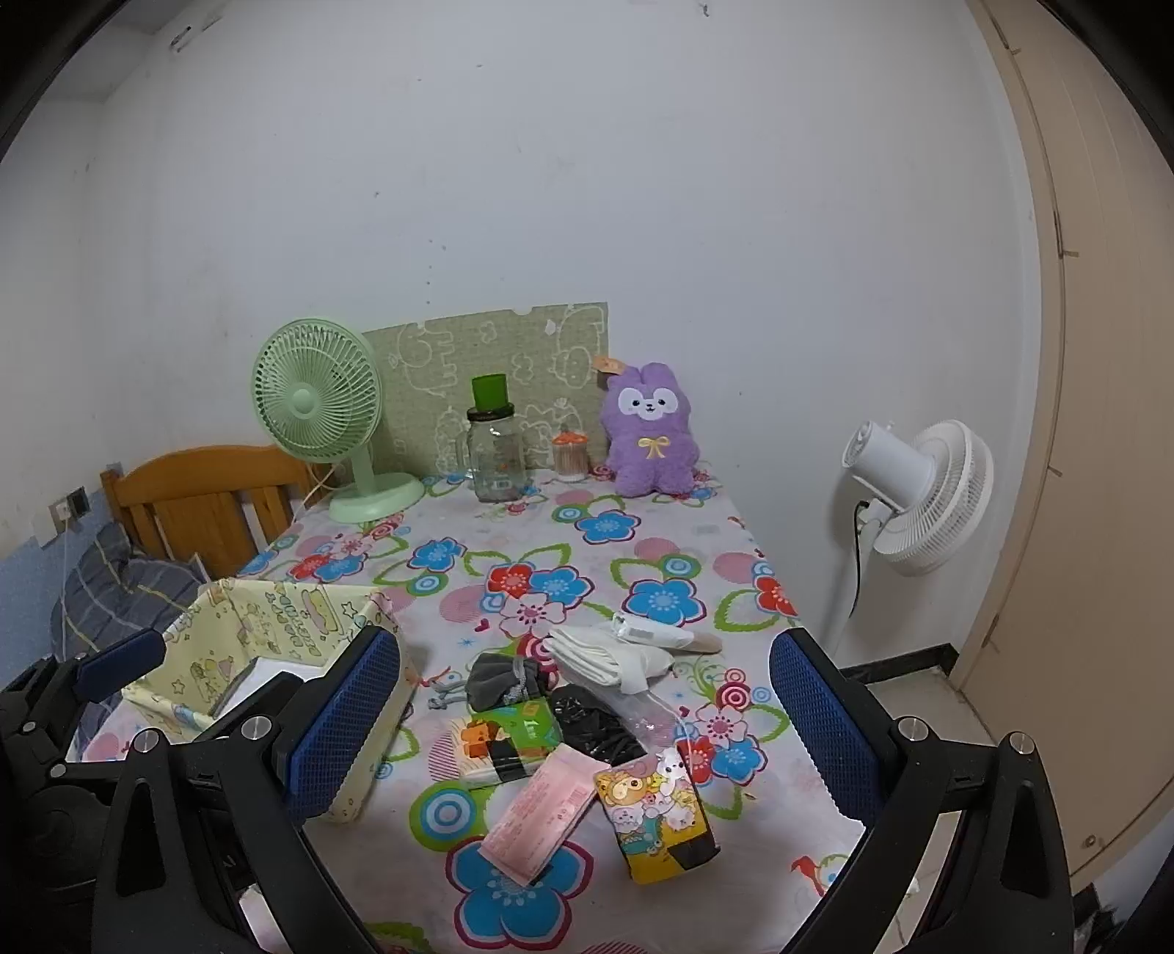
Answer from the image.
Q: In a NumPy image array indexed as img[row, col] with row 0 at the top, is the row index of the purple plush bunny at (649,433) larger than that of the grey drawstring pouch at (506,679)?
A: no
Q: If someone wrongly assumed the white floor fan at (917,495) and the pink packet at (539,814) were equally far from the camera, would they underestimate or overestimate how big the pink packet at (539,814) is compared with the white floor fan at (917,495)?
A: overestimate
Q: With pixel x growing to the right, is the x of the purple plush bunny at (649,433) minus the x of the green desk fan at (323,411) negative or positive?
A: positive
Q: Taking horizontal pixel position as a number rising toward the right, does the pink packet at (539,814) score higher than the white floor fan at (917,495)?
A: no
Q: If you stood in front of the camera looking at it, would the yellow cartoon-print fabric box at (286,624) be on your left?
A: no
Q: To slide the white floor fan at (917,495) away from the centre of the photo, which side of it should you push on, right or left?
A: left
